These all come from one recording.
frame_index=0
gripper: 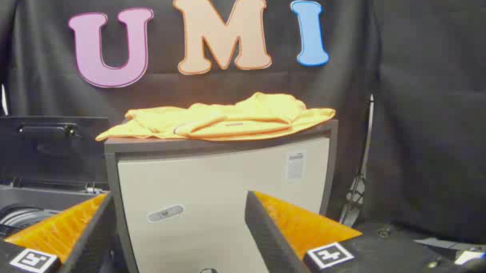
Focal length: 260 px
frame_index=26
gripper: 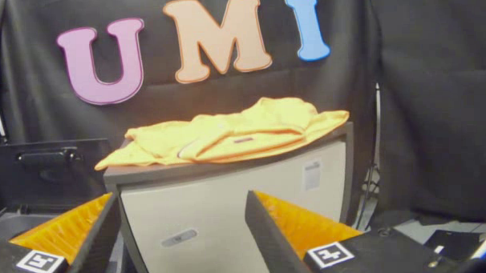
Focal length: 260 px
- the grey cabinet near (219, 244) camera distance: 38.6 centimeters.
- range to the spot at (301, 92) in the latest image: 93.3 centimeters.
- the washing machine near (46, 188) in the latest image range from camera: 53.4 centimeters.
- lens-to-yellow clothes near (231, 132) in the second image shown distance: 41.5 centimeters.
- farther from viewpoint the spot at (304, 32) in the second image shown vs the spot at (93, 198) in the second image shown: The spot at (304, 32) in the second image shown.
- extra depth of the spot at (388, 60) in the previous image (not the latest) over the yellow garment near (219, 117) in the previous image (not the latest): 60.0 centimeters.
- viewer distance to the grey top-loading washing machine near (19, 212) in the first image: 50.7 centimeters.
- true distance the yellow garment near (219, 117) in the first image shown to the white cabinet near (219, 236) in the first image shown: 23.9 centimeters.
